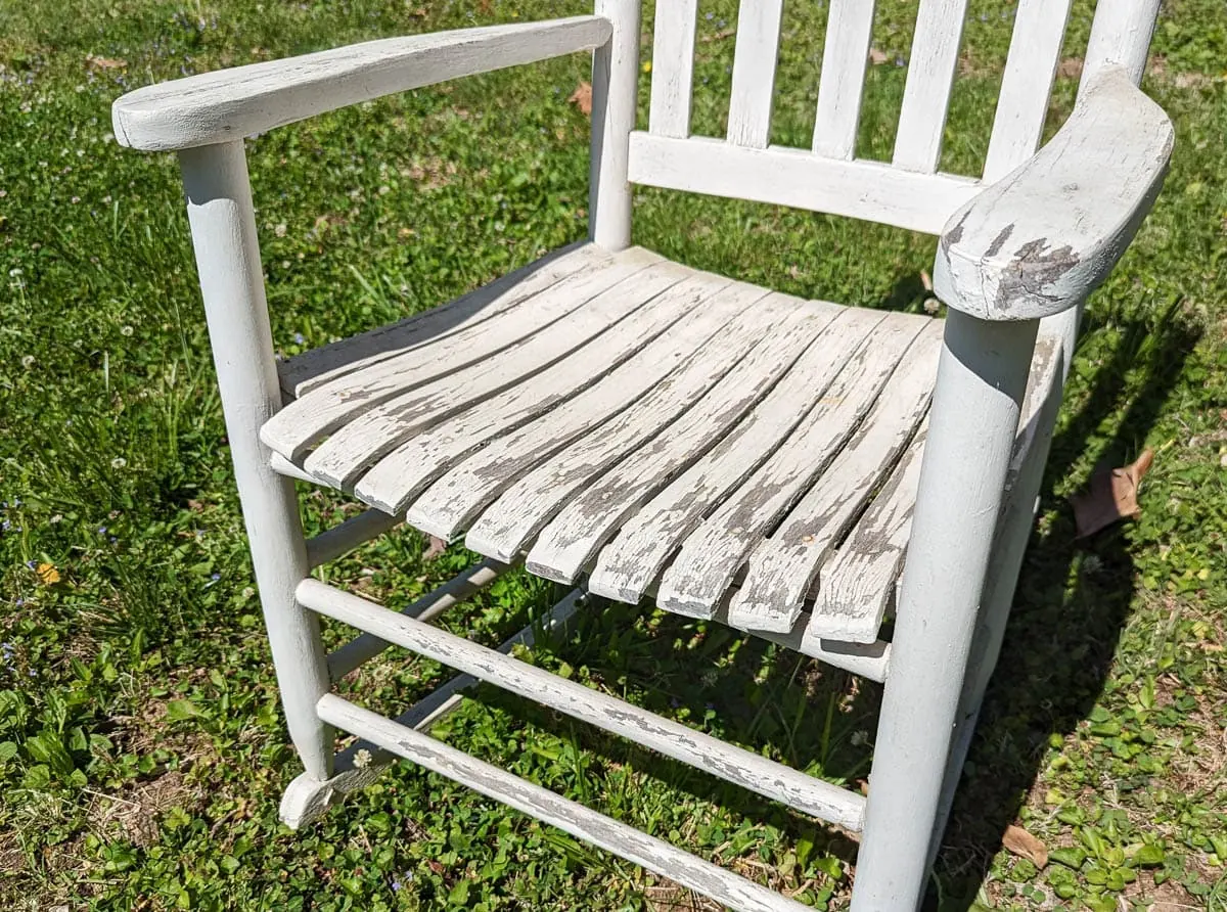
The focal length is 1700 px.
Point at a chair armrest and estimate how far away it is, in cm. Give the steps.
Location: (332, 83)
Opposite edges: (116, 127), (608, 24)
Apparent size = sqrt((608 - 116)^2 + (127 - 24)^2) = 503 px
Real size: about 39.5 cm
Distance = focal length * real size / apparent size = 1700 * 39.5 / 503 = 133.5 cm
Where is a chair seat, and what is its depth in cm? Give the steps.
Location: (639, 436)
Opposite edges: (286, 386), (914, 470)
Apparent size = sqrt((914 - 286)^2 + (470 - 386)^2) = 634 px
Real size: about 49.9 cm
Distance = focal length * real size / apparent size = 1700 * 49.9 / 634 = 133.8 cm
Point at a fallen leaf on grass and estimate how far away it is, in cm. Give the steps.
Location: (1110, 496)
Opposite edges: (1076, 533), (1153, 454)
Apparent size = sqrt((1153 - 1076)^2 + (533 - 454)^2) = 110 px
Real size: about 12.6 cm
Distance = focal length * real size / apparent size = 1700 * 12.6 / 110 = 194.7 cm
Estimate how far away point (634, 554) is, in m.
1.20
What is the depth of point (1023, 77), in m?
1.46
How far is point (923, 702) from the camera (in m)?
1.19
